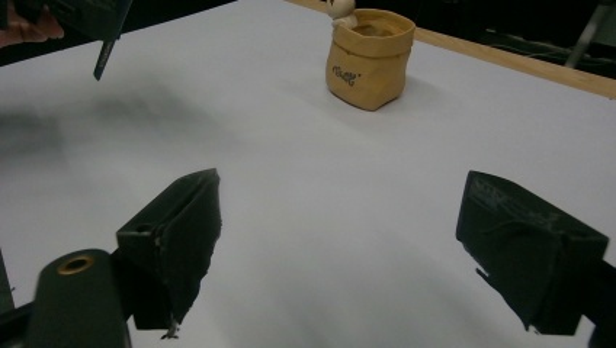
nearer the camera, the small tan sack-shaped pot at (x=371, y=60) or pixel (x=552, y=245):
pixel (x=552, y=245)
true distance pixel (x=305, y=295) to pixel (x=552, y=245):
15.0 cm
d(pixel (x=422, y=19), the small tan sack-shaped pot at (x=371, y=60)):
146.2 cm
camera-nearest of pixel (x=305, y=295) and pixel (x=86, y=308):
pixel (x=86, y=308)
pixel (x=438, y=183) z distance from camera:
25.2 cm
distance from camera to pixel (x=375, y=277):
19.7 cm
